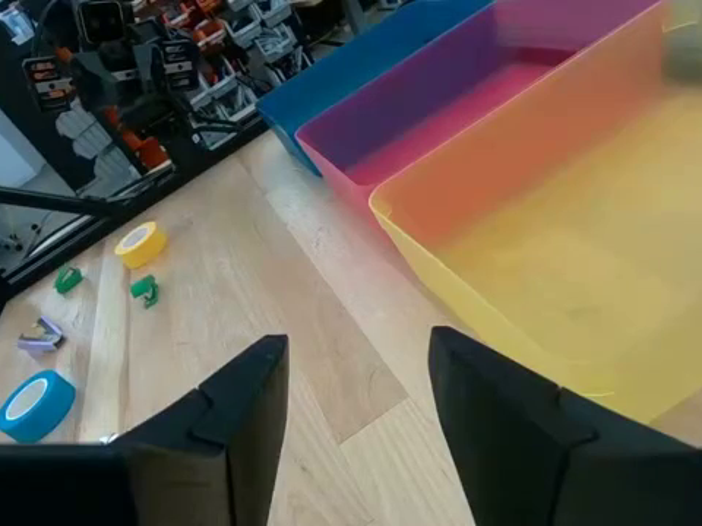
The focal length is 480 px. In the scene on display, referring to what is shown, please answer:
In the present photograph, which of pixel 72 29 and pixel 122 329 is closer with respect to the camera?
pixel 122 329

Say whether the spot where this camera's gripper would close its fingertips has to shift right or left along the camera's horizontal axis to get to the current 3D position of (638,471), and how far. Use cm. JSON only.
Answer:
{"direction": "right", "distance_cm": 2.7}

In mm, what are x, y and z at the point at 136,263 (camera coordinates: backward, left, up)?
(-430, 203, -1)

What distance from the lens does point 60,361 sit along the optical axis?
0.37 m

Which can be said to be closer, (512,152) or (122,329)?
(512,152)

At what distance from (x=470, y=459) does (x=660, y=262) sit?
0.595 feet

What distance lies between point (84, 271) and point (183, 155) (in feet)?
0.58

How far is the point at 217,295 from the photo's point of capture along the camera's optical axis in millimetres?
344

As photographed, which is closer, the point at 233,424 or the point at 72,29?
the point at 233,424

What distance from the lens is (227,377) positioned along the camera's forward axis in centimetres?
7.6

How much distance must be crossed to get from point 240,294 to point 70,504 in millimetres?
305

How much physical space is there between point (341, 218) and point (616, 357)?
0.667 ft

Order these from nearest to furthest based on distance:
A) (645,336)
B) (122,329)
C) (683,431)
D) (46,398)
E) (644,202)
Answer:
(683,431), (645,336), (644,202), (46,398), (122,329)

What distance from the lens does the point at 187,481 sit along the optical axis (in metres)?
0.04

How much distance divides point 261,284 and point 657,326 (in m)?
0.23

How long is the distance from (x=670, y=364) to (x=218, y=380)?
7.10 inches

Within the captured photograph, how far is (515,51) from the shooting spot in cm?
42.7

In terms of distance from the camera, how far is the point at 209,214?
448 mm

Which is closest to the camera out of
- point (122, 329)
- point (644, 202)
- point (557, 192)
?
point (644, 202)

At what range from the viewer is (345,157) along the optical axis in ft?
1.35

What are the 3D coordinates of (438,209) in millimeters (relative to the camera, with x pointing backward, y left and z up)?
(-300, -54, 33)

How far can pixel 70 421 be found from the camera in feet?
1.00

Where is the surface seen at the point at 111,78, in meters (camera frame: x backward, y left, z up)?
(-0.483, 0.256, 0.198)

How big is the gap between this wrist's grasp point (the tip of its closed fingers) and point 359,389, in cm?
13.3

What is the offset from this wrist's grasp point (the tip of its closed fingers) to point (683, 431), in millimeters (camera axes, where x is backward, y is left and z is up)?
(-60, -112, -39)

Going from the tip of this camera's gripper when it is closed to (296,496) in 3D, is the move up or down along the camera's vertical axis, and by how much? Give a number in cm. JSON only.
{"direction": "down", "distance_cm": 8.5}

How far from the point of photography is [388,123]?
415mm
